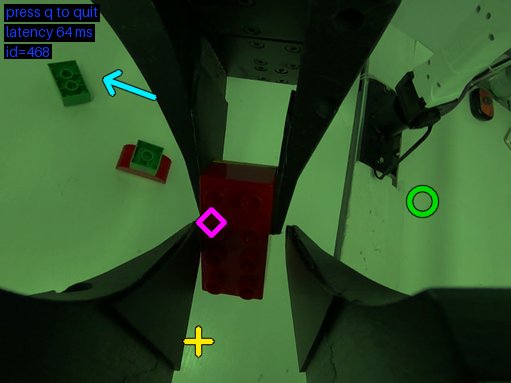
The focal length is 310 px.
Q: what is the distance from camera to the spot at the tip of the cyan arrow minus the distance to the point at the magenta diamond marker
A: 10.8 inches
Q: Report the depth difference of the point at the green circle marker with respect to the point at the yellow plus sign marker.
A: 9.9 inches
